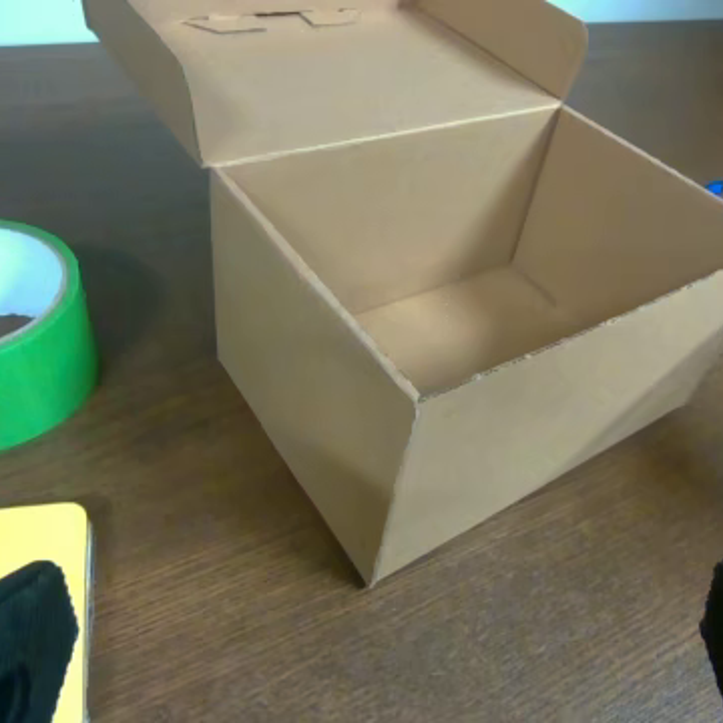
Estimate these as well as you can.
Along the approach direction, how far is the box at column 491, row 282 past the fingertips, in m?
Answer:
About 0.287 m
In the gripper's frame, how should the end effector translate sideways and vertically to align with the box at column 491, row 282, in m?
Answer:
0.054 m to the right, 0.052 m down
